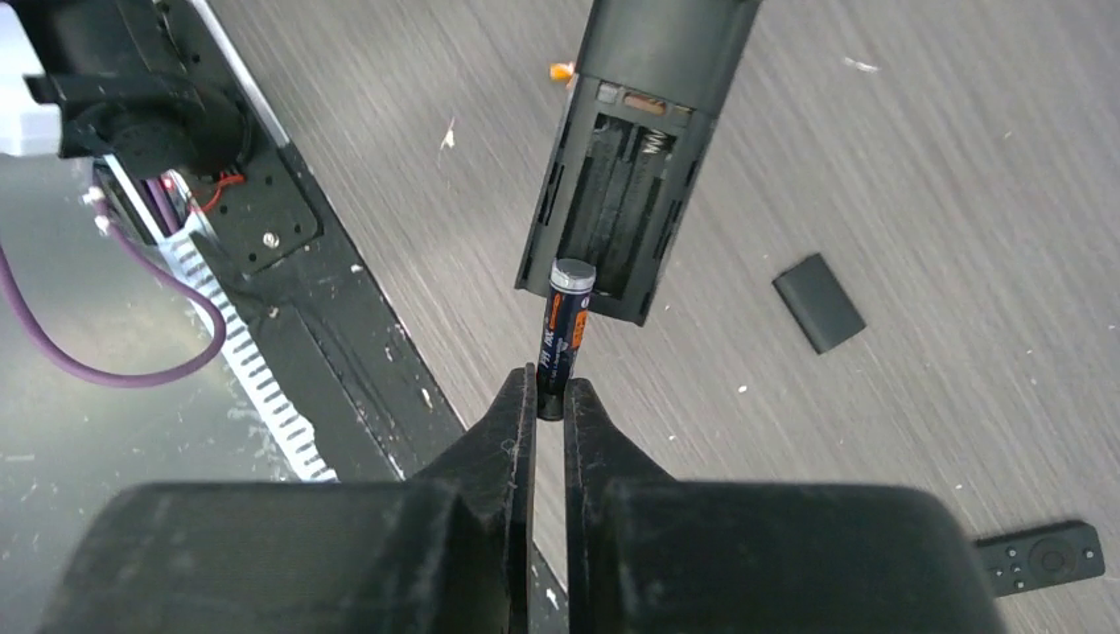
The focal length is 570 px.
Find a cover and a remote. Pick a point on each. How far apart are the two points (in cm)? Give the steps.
Cover: at (819, 303), depth ≈ 40.1 cm
Remote: at (618, 185), depth ≈ 15.4 cm
Difference across the image ≈ 16.7 cm
Depth difference = 40.1 - 15.4 = 24.7 cm
Total distance = sqrt(difference across the image^2 + depth difference^2) = sqrt(16.7^2 + 24.7^2) = 29.8 cm
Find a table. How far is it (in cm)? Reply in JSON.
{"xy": [991, 198], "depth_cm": 39.8}
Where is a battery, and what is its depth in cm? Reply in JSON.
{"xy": [565, 337], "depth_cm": 13.1}
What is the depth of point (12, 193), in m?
0.42
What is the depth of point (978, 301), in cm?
40.3
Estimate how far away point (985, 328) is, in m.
0.40
